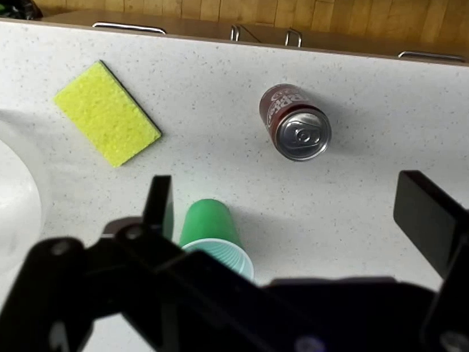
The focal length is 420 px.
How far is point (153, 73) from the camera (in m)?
0.482
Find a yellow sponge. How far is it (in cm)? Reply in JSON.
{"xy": [95, 100], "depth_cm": 47.3}
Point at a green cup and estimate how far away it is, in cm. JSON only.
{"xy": [209, 236], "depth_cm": 41.8}
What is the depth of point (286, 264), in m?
0.574
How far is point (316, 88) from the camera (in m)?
0.494
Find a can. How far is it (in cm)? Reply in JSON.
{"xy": [295, 120], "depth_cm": 38.8}
